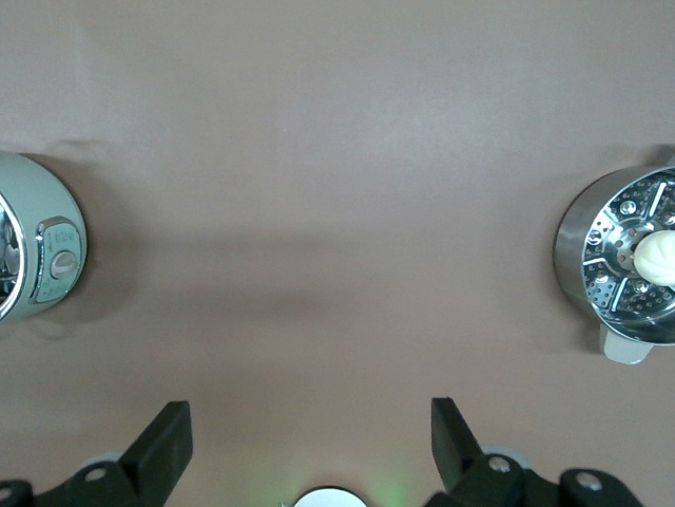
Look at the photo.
more distant: the steel steamer pot at (580,226) or the spot at (340,371): The spot at (340,371).
distance between the spot at (190,321) and the steel steamer pot at (580,226): 59.7cm.
the spot at (457,66) range from camera: 56.0cm.
the spot at (444,277) z distance from camera: 62.0cm.
viewer distance to the spot at (190,321): 65.9cm.
the spot at (249,325) z distance from camera: 65.4cm.
